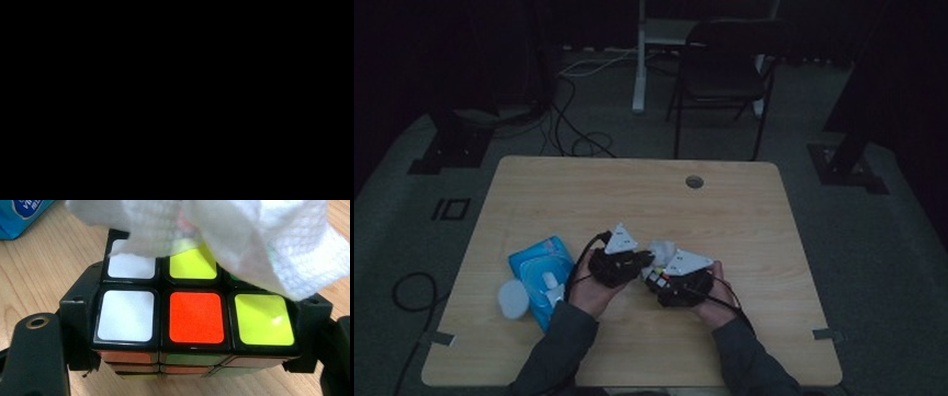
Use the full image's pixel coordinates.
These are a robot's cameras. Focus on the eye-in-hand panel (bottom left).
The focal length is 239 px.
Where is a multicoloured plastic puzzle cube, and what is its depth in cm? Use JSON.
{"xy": [195, 316], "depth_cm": 7.1}
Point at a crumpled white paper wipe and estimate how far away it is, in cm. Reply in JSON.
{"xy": [260, 224], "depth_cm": 6.3}
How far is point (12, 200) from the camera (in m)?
0.162
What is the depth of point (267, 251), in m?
0.065
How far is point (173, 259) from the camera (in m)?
0.080
